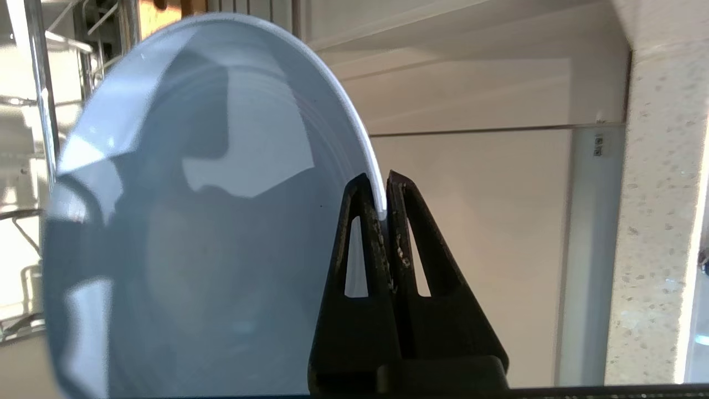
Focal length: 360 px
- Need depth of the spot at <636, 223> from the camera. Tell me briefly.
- I'd say 23.4 cm.
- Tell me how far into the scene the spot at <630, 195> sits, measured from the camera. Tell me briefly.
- It's about 23.4 cm away.
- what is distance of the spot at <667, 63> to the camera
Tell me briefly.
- Roughly 21.6 cm from the viewpoint.
